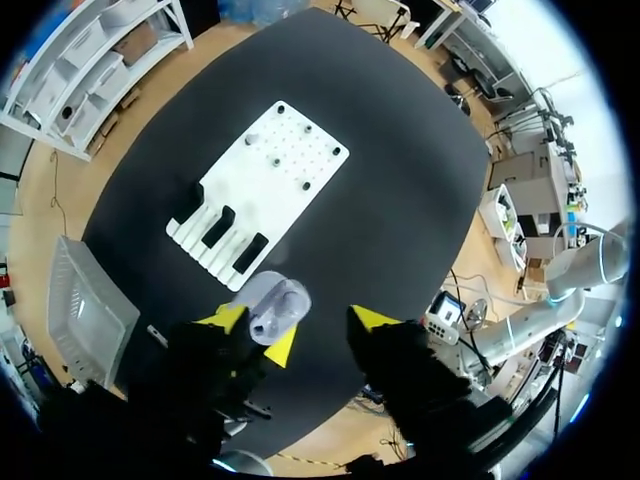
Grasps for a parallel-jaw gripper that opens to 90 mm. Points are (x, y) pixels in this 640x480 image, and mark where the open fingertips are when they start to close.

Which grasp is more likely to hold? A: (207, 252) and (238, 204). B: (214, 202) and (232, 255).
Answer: A

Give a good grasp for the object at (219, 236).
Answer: [[211, 218], [231, 236]]

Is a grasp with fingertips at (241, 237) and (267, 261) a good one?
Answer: Yes

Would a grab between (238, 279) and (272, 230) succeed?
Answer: Yes

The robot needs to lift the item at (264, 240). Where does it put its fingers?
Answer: [[240, 243], [262, 261]]

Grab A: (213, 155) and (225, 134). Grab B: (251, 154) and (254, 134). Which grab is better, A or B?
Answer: B

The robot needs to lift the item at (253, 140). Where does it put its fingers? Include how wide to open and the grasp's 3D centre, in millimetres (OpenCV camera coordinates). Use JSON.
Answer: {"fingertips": [[251, 159], [253, 130]], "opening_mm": 52, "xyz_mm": [-85, -140, 303]}

